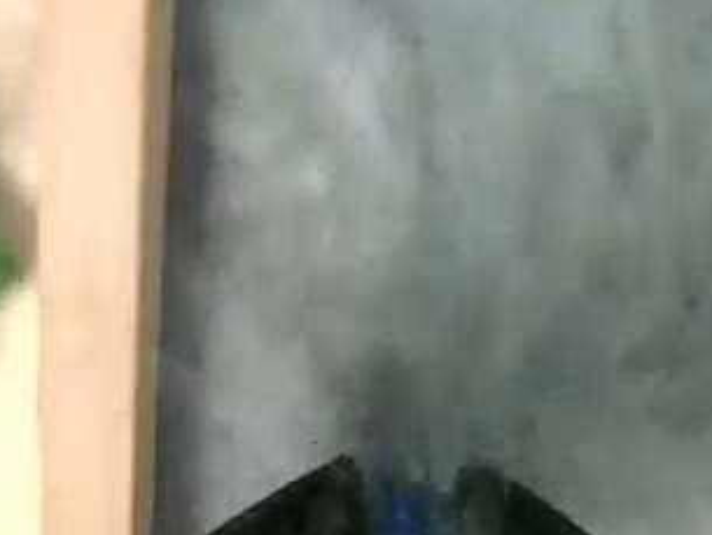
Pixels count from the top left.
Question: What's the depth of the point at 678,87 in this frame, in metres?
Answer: ~0.103 metres.

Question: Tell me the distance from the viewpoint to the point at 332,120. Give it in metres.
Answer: ~0.107 metres.

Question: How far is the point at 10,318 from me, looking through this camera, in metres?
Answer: ~0.115 metres.

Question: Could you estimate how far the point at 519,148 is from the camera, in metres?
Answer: ~0.106 metres.

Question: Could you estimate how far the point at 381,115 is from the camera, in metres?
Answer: ~0.106 metres.

